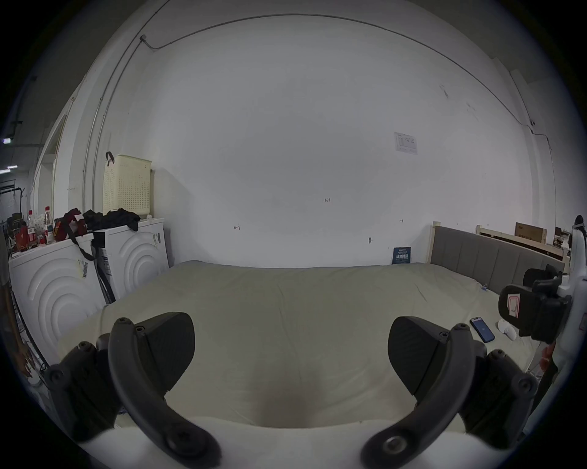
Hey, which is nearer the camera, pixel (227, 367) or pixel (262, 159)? pixel (227, 367)
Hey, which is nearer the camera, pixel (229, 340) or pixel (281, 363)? pixel (281, 363)
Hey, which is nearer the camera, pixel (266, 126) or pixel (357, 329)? pixel (357, 329)
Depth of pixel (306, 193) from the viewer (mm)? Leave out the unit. 1167
